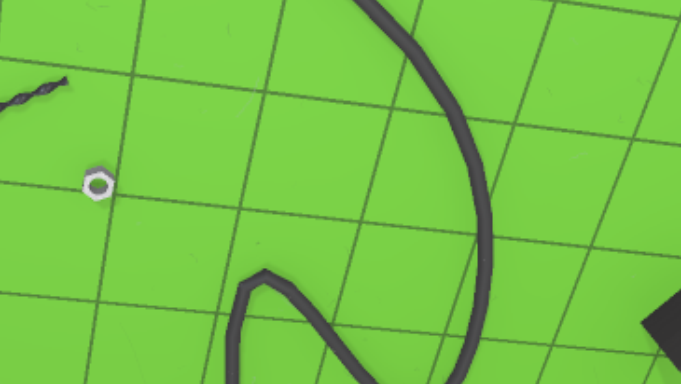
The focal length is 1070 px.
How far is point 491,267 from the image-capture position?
1.280ft

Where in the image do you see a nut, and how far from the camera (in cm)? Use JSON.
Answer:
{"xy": [101, 191], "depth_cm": 34.7}

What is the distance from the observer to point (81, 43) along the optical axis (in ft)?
1.067

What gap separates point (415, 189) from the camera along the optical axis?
1.229 ft

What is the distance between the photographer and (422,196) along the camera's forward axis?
377mm

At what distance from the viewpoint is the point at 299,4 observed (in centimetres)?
33.5

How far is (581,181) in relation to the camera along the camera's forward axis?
38.7 centimetres

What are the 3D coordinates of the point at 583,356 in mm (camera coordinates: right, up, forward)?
(91, -63, 424)

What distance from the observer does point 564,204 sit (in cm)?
39.0

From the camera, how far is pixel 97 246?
1.179 feet
